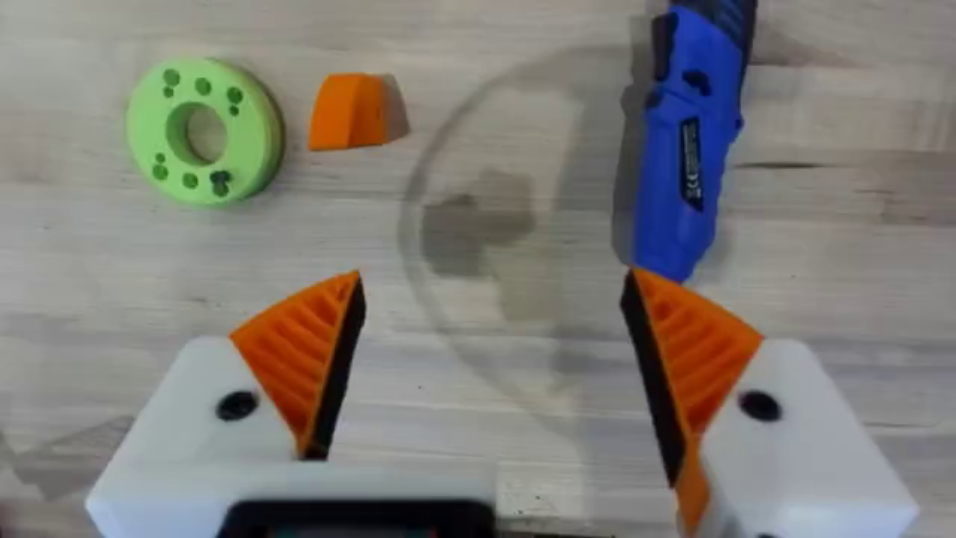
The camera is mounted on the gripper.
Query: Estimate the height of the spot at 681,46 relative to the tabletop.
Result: The spot at 681,46 is 33 millimetres above the tabletop.
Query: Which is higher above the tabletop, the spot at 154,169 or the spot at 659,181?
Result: The one that's higher is the spot at 659,181.
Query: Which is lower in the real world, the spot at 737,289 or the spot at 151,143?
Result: The one that's lower is the spot at 737,289.
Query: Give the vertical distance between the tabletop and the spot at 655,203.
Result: The spot at 655,203 is 40 millimetres above the tabletop.
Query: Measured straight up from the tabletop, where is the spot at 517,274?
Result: Measured up from the tabletop, the spot at 517,274 is at 0 millimetres.
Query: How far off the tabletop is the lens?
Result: The lens's height over the tabletop is 350 millimetres.
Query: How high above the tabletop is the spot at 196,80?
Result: The spot at 196,80 is 20 millimetres above the tabletop.
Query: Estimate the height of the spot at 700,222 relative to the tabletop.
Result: Relative to the tabletop, the height of the spot at 700,222 is 44 millimetres.
